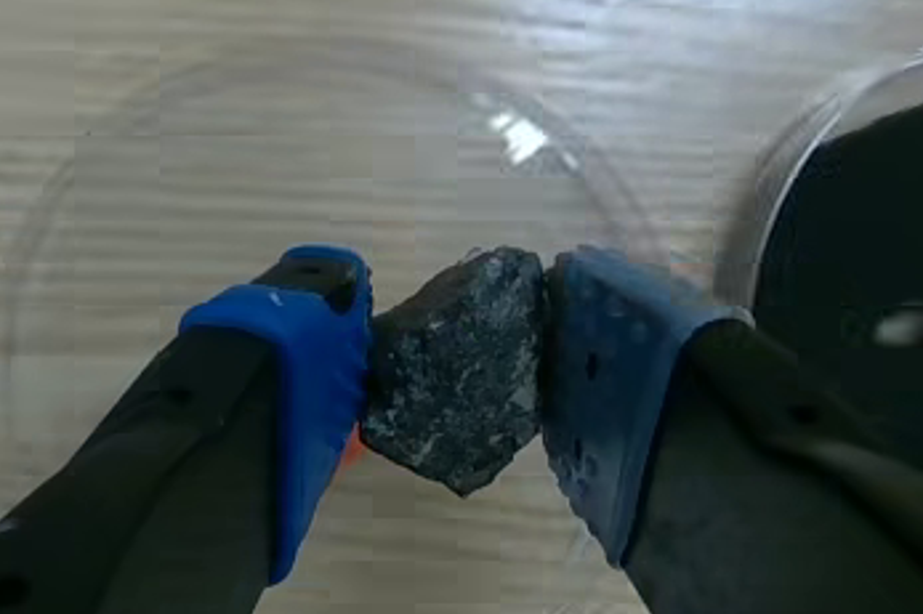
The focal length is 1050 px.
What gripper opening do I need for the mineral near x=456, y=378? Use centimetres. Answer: 2.2 cm
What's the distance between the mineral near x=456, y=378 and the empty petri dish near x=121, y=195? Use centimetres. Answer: 5.5 cm
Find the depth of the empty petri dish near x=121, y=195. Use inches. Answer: 6.0 in
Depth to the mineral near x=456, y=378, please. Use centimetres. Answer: 13.9 cm
